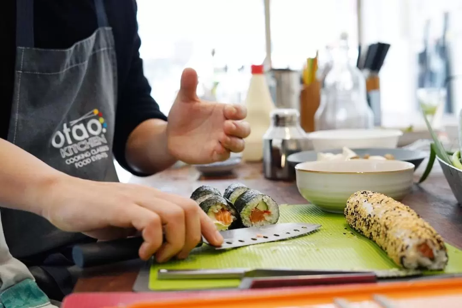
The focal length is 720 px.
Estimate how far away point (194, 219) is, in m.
0.79
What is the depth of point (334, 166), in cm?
101.8
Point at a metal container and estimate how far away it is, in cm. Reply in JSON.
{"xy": [282, 143], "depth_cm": 129.4}
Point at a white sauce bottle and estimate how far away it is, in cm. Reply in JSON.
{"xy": [258, 114], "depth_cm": 162.0}
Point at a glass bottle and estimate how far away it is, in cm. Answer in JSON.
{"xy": [343, 95], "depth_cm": 165.9}
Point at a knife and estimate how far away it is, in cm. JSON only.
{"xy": [273, 273], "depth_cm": 75.5}
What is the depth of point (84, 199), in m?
0.80
